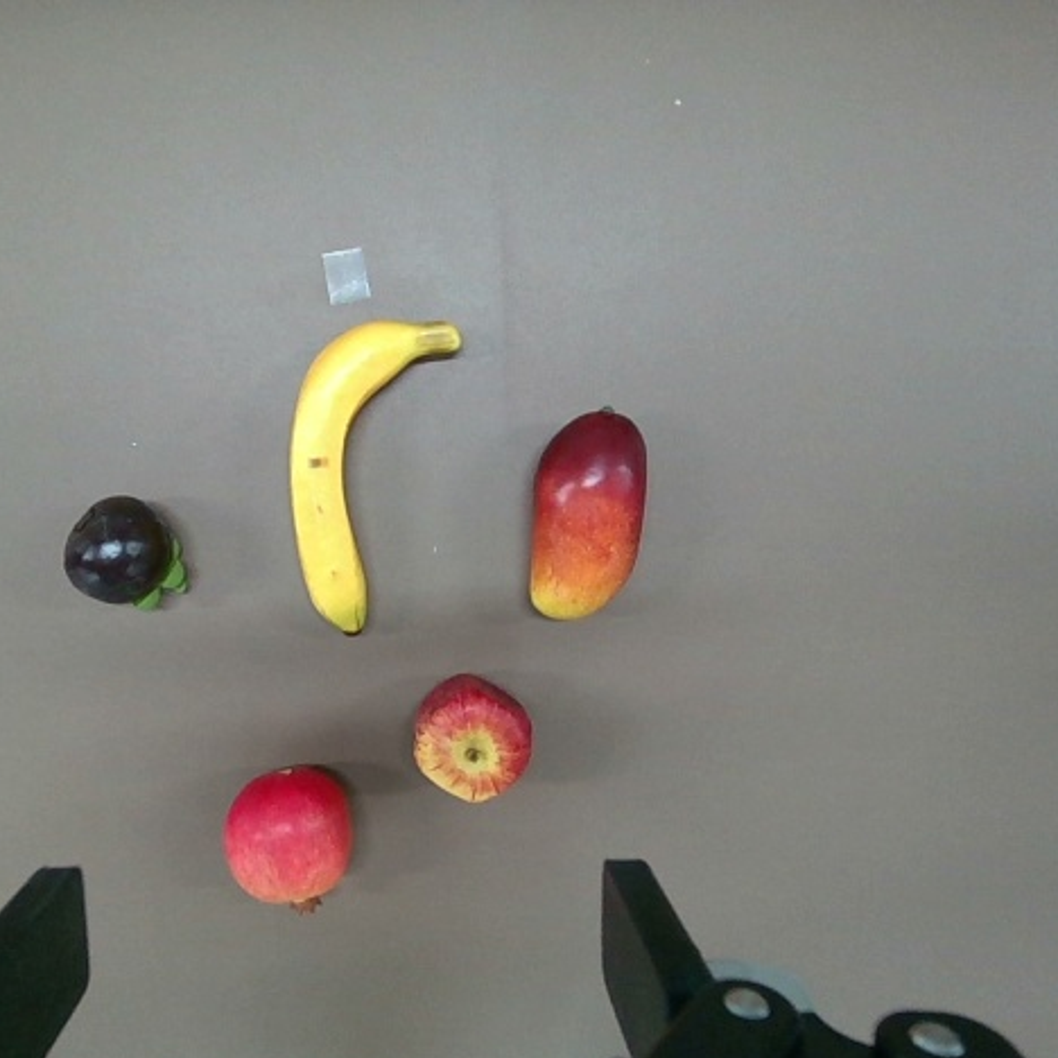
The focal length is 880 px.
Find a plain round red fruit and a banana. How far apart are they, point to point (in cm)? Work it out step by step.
Plain round red fruit: pixel (290, 824), depth ≈ 50.3 cm
Banana: pixel (369, 351), depth ≈ 49.2 cm
Gap across the image ≈ 27.3 cm
Depth gap = 50.3 − 49.2 = 1.1 cm
Straight-line distance = √(gap across the image² + depth gap²) = √(27.3² + 1.1²) = 27.3 cm
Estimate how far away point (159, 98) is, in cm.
50.3
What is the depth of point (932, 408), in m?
0.521
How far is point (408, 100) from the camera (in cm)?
50.1
